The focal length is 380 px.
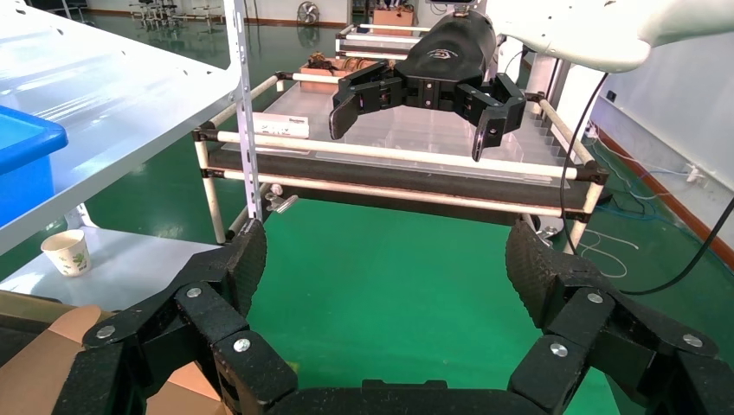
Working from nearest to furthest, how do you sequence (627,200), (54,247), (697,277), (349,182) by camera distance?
(54,247)
(349,182)
(697,277)
(627,200)

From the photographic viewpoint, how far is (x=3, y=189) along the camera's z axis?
288 millimetres

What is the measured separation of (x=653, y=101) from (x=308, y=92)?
8.846 ft

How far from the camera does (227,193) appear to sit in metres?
2.20

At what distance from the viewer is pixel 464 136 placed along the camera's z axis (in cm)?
121.2

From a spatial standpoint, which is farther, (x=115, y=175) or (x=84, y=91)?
(x=84, y=91)

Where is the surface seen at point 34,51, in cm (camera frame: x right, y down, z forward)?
(-51.7, -24.9, 57.9)

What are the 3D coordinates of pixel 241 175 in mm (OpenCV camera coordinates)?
(-357, -102, 1060)

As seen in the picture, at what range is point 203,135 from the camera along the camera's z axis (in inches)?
40.55

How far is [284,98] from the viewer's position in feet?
4.50

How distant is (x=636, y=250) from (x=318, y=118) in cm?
194.3

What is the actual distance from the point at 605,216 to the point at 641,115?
1.10m

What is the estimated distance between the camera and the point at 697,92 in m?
2.37

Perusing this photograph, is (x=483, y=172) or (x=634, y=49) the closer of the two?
(x=634, y=49)

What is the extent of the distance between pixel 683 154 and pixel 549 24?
256.6 cm

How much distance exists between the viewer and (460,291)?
63.5 centimetres

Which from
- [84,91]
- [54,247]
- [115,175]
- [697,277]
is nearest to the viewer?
[115,175]

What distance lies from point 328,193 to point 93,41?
594 millimetres

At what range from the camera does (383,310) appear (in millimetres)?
595

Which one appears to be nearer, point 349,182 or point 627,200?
point 349,182

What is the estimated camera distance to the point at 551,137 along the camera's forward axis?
4.126 ft

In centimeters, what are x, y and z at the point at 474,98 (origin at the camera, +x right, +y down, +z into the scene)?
(8.3, -8.8, 29.3)

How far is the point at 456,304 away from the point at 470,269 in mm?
95
